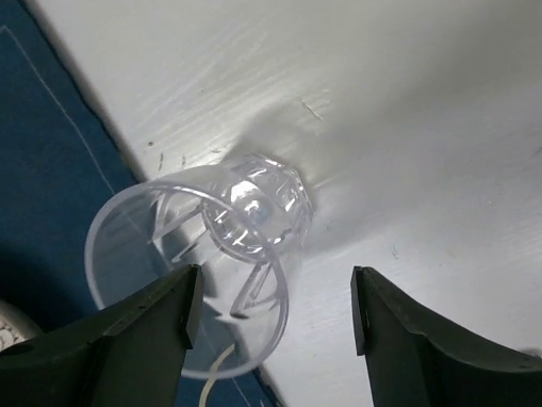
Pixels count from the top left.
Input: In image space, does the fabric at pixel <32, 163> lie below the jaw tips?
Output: No.
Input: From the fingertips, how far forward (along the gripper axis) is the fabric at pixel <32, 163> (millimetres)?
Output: Still 113 millimetres.
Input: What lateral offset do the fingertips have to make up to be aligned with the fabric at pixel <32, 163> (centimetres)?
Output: Probably 15.8 centimetres left.
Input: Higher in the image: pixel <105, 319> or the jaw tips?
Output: The jaw tips are higher in the image.
